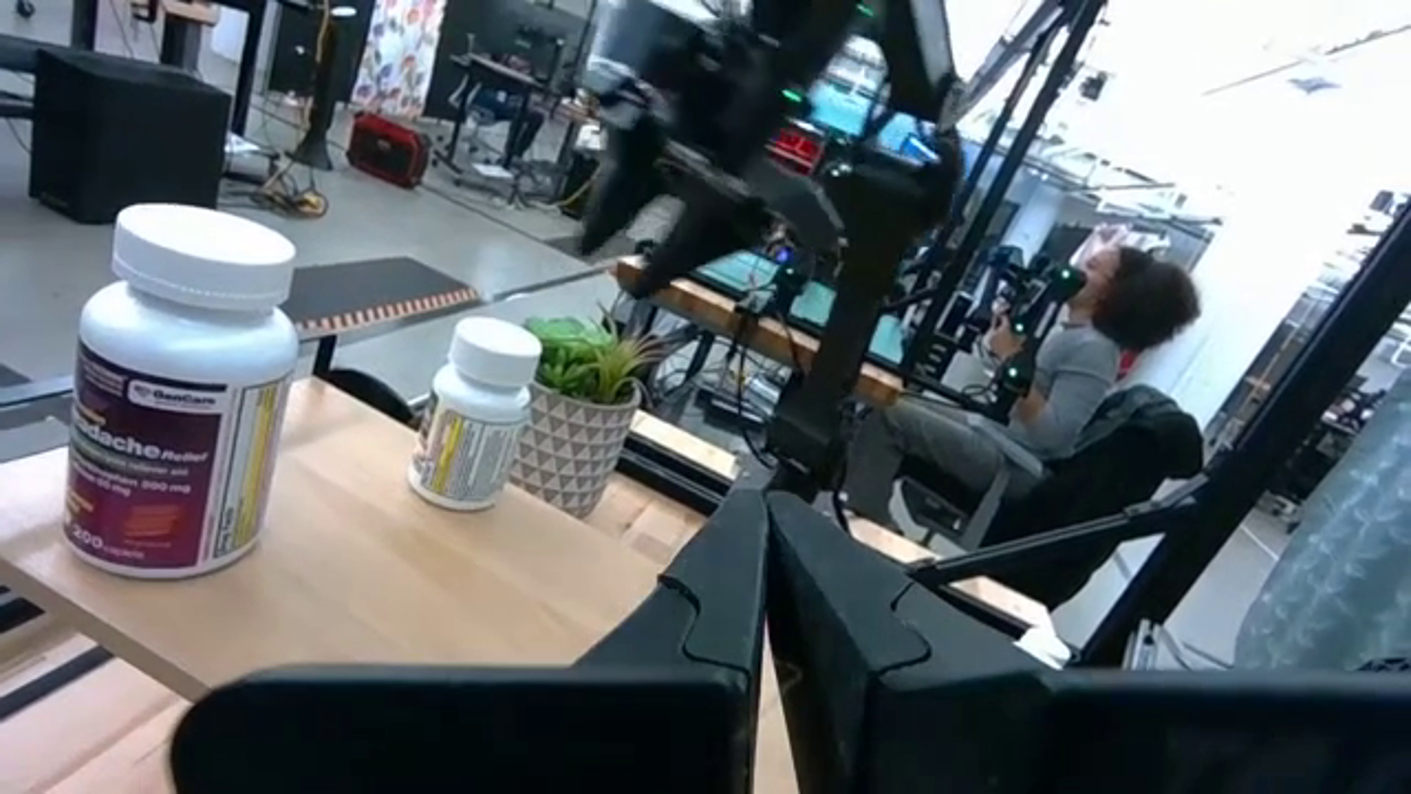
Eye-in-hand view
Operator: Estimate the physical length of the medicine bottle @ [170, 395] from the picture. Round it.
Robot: I'd put the medicine bottle @ [170, 395] at 14 centimeters.
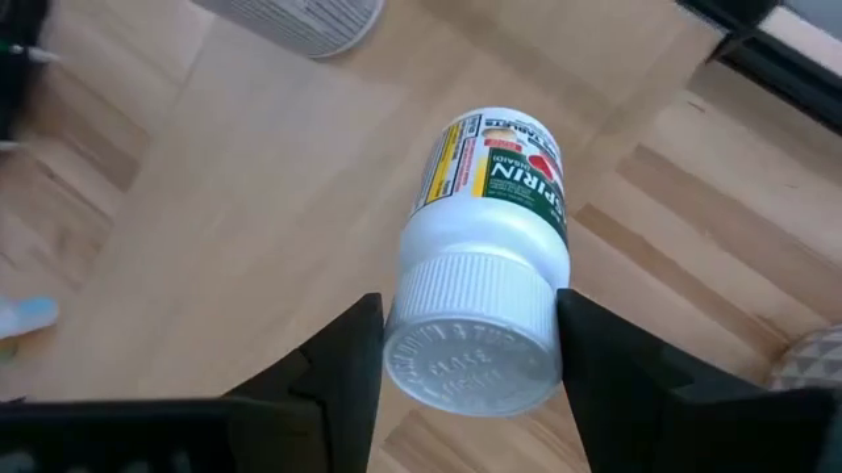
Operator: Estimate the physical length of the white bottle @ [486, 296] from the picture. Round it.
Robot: I'd put the white bottle @ [486, 296] at 9 centimeters.
